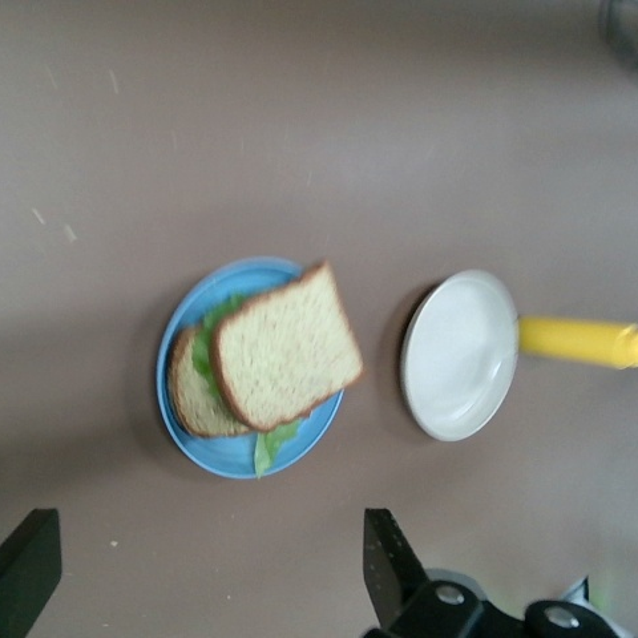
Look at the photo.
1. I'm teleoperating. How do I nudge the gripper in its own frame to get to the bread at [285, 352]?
Right by 4.1 cm; up by 1.8 cm; forward by 24.7 cm
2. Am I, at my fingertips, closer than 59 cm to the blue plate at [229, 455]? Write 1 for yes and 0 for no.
1
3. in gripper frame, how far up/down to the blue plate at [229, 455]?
Down by 8.6 cm
